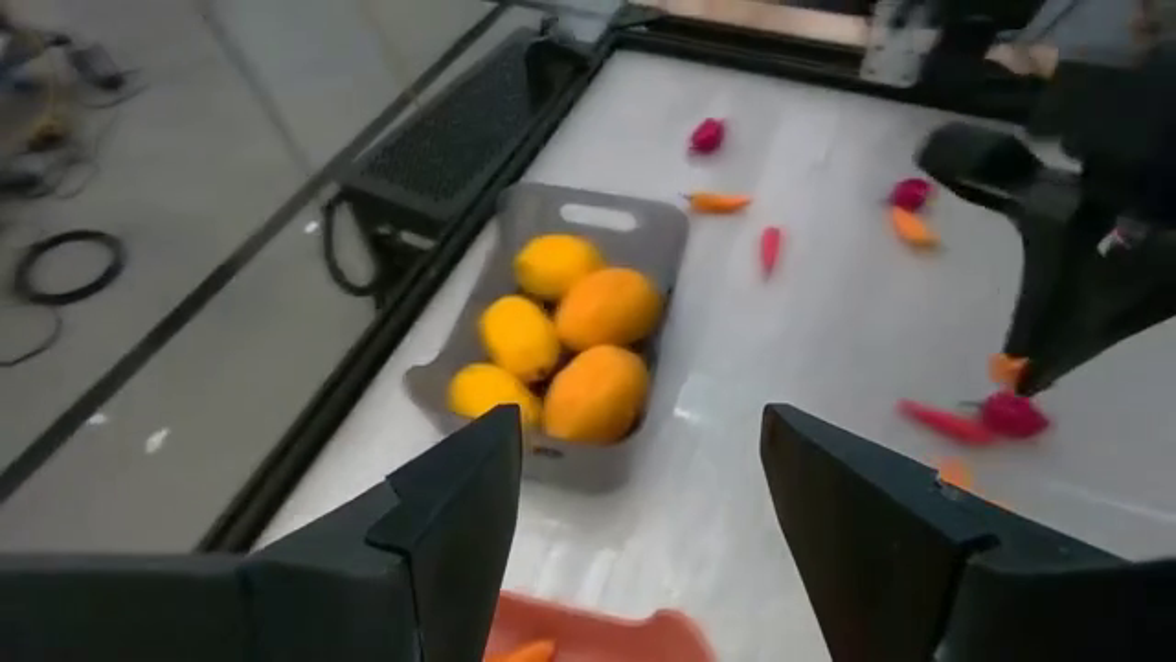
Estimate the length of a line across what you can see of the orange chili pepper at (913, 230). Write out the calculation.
Actual size ≈ 4.5 cm
Opposite edges: (892, 210), (930, 247)
Apparent size = sqrt((930 - 892)^2 + (247 - 210)^2) = 53 px
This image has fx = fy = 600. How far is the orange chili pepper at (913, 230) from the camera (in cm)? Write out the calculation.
Distance from the camera = focal length * actual size / apparent size = 600 * 4.5 / 53 = 50.9 cm
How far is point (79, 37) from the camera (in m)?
2.490
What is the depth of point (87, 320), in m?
1.609
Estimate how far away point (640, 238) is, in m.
0.441
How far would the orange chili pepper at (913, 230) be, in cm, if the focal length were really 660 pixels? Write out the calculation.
Distance from the camera = focal length * actual size / apparent size = 660 * 4.5 / 53 = 56.0 cm
